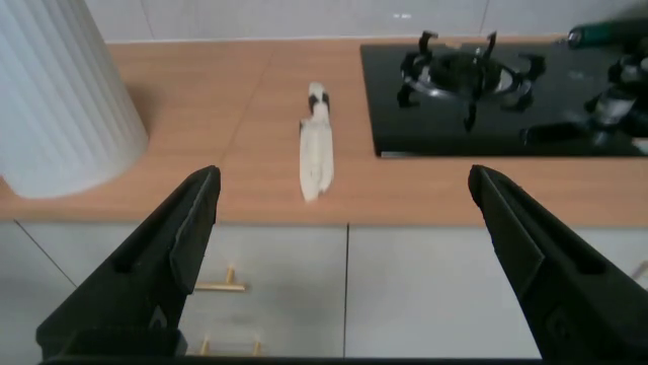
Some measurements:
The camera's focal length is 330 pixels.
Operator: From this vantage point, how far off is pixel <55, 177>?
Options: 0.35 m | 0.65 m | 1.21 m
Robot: 0.35 m
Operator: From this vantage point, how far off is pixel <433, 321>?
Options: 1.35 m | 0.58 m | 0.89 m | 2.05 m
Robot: 0.58 m
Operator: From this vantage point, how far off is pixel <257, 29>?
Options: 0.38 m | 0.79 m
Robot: 0.79 m
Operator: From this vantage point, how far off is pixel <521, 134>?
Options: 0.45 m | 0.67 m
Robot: 0.45 m
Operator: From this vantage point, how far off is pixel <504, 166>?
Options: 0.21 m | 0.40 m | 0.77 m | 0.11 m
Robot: 0.40 m
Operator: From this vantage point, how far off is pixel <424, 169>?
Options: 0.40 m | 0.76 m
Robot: 0.40 m
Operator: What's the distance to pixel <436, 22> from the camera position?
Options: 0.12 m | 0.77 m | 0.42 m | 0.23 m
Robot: 0.77 m
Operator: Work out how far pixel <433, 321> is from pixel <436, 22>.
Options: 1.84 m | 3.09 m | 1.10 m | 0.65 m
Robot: 0.65 m
